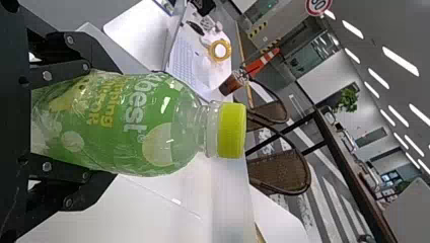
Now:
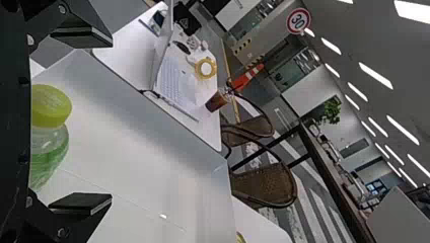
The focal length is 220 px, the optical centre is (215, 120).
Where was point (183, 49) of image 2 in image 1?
[196, 29]
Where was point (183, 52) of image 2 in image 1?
[196, 33]
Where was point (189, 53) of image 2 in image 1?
[202, 34]
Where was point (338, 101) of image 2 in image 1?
[356, 88]
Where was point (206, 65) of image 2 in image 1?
[220, 47]
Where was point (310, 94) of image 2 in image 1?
[327, 81]
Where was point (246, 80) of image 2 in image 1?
[261, 65]
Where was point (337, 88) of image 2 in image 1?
[356, 75]
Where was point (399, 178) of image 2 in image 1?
[416, 170]
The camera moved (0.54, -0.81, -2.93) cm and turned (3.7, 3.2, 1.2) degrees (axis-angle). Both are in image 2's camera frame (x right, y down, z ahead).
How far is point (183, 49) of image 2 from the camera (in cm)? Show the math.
Same point in image 1: (196, 29)
Lens distortion: small
Corrected for the turn = (196, 29) rotated by (-3.7, -3.2, -1.2) degrees = (182, 45)
Parallax in y = 45 - 49 = -4 px, too small to triangulate
Depth ≈ 129.8 cm
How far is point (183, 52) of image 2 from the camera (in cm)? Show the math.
Same point in image 1: (196, 33)
Lens distortion: small
Corrected for the turn = (196, 33) rotated by (-3.7, -3.2, -1.2) degrees = (182, 49)
Parallax in y = 49 - 52 = -3 px, too small to triangulate
Depth ≈ 129.9 cm
